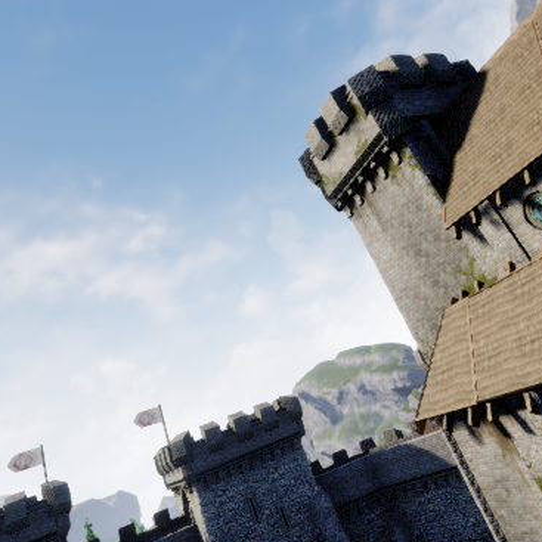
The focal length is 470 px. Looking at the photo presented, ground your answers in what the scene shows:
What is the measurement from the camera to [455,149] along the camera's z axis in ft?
67.7

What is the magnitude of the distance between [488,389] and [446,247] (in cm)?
643

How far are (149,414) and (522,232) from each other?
134ft

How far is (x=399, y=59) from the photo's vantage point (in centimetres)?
2220

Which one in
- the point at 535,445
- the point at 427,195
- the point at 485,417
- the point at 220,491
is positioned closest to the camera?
the point at 535,445

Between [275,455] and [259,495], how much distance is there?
324cm

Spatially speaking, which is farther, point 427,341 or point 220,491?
point 220,491

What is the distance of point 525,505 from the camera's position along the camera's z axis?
17.0 m

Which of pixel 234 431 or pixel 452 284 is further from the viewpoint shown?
pixel 234 431

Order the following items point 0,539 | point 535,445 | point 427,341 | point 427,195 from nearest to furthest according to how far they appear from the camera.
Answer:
point 535,445
point 427,195
point 427,341
point 0,539

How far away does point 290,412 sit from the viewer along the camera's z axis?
144ft

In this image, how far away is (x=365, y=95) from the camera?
21.3 meters

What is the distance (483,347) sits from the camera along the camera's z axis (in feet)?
56.3

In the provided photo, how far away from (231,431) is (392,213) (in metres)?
26.2

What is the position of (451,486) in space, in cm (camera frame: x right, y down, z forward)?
(1425, 1677, 4241)

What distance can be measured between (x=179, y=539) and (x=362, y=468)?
16.6m

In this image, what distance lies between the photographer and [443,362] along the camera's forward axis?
19.0 meters

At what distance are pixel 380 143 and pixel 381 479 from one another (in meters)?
33.5

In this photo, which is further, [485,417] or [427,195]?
[427,195]

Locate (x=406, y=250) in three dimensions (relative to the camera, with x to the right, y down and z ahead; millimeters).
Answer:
(6318, -1168, 22899)

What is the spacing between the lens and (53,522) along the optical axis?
115 feet

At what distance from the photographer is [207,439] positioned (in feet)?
132

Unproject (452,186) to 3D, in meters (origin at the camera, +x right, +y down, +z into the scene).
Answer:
(7.56, -3.68, 20.15)
